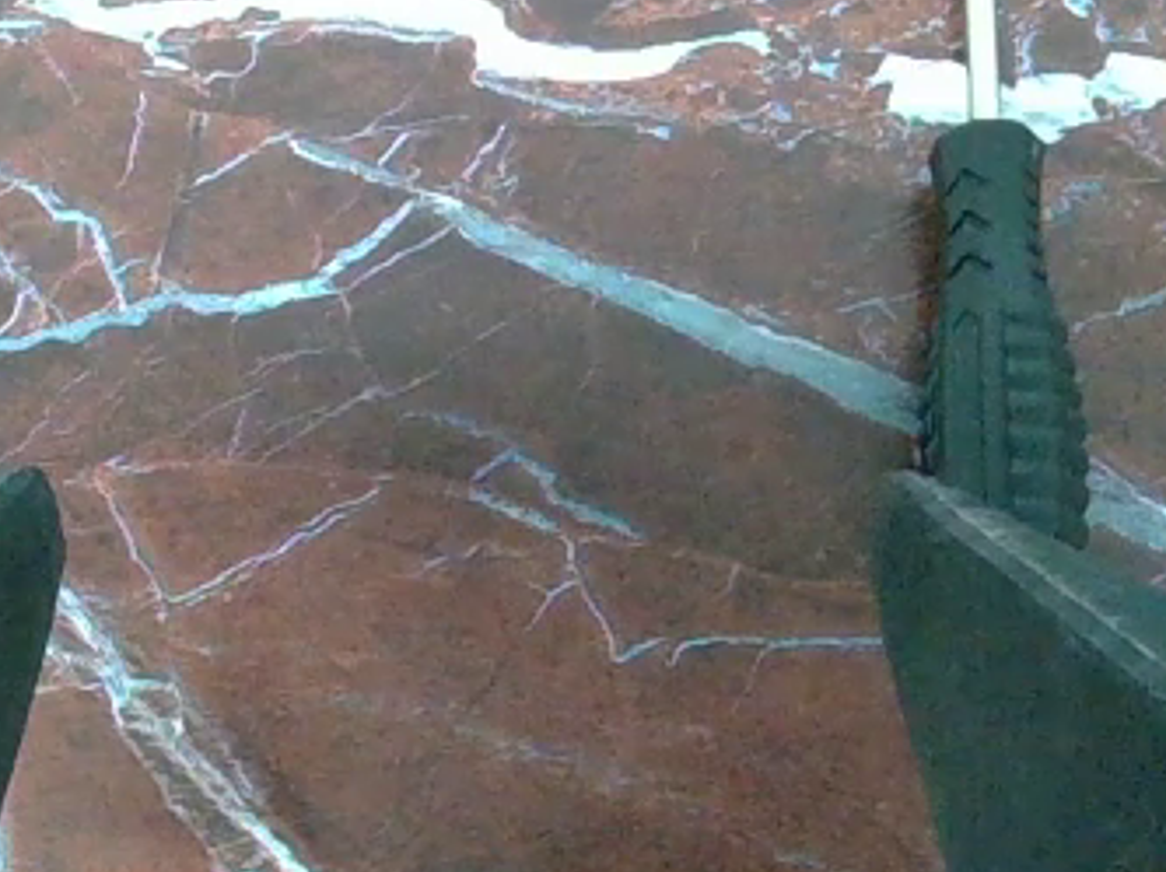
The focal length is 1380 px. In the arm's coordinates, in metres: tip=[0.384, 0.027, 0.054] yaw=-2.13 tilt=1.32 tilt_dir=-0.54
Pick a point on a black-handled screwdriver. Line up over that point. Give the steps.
Black-handled screwdriver: at (1003, 418)
Where the gripper would land: (454, 600)
Error right in the picture ≈ 0.072 m
Error up in the picture ≈ 0.018 m
Picture right, in the arm's axes = (cos(yaw), sin(yaw)) = (cos(-2.13), sin(-2.13)) = (-0.531, -0.848)
Picture up, in the arm's axes = (-sin(yaw), cos(yaw)) = (0.848, -0.531)
Move = error right × picture right + error up × picture up = 0.072 × (-0.531, -0.848) + 0.018 × (0.848, -0.531) = (-0.023, -0.071) m
Goal = tip + move = (0.384, 0.027) + (-0.023, -0.071) = (0.361, -0.044) m
Distance to move = √((-0.023)² + (-0.071)²) = 0.075 m
Lined up already (within 0.02 m)? 0.075 ≥ 0.02, so no
